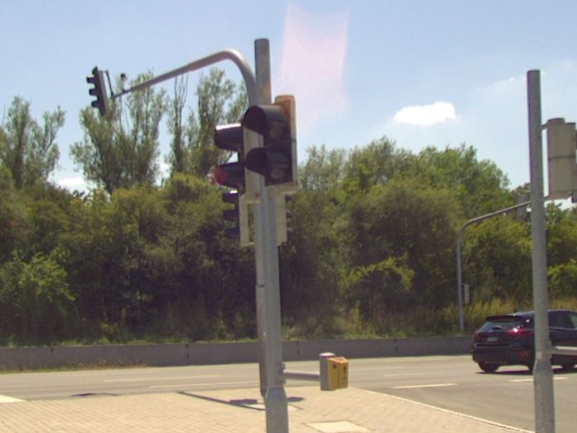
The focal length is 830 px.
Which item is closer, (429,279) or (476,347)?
(476,347)

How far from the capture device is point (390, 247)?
4102 cm

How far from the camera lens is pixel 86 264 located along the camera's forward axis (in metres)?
35.1

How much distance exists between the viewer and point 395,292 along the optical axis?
40660mm

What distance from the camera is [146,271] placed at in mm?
33205

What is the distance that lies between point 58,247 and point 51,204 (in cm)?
471

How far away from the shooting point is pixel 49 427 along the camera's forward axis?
8771mm

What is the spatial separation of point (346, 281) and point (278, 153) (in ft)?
110

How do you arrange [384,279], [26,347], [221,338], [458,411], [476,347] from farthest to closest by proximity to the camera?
[384,279], [221,338], [26,347], [476,347], [458,411]

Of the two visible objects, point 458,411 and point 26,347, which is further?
point 26,347

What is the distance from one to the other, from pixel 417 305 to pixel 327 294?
511cm

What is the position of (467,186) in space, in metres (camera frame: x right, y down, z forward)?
(12.40, -1.95, 59.68)

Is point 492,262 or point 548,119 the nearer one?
point 548,119

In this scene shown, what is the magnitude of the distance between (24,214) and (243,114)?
29835 mm

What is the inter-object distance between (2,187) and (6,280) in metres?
5.65

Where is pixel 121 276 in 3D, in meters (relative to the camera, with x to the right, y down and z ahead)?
(-6.76, 2.35, 32.91)

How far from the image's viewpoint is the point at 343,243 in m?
42.1

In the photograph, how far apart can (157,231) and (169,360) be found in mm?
6958

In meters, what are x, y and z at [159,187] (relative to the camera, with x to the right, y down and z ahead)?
(-6.42, -1.35, 40.92)

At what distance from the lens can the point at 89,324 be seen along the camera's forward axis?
3182 centimetres

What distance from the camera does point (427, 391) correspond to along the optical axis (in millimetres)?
14959

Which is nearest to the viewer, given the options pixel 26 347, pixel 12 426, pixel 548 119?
pixel 548 119

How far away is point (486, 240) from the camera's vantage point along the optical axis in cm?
4584
